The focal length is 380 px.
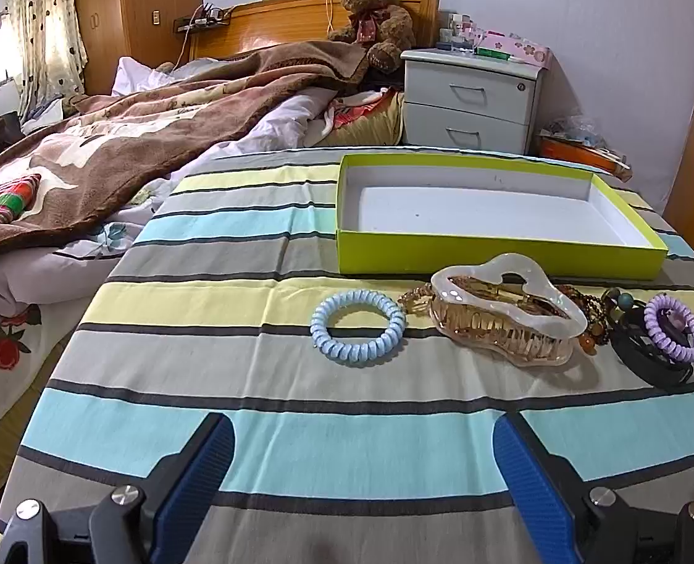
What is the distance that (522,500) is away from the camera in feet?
0.269

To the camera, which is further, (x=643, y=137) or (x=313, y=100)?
(x=643, y=137)

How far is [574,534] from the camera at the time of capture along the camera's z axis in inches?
2.18

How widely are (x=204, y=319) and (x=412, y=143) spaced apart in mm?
1067

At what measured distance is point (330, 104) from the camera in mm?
988

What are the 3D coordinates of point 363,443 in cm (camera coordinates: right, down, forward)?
(0.7, 7.4, 16.3)

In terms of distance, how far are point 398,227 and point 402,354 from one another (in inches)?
5.12

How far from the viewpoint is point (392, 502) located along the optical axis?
0.140m

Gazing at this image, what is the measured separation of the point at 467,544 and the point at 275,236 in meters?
0.254

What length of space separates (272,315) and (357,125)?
887 mm

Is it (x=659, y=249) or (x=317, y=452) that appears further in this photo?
(x=659, y=249)

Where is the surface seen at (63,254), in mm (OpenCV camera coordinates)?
(-388, -47, 414)

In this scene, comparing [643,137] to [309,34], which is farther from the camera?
[309,34]

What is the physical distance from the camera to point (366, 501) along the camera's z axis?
5.54 inches

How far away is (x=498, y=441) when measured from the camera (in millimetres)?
105

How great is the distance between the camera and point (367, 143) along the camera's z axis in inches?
40.56

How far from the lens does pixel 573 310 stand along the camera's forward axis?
18.2 centimetres
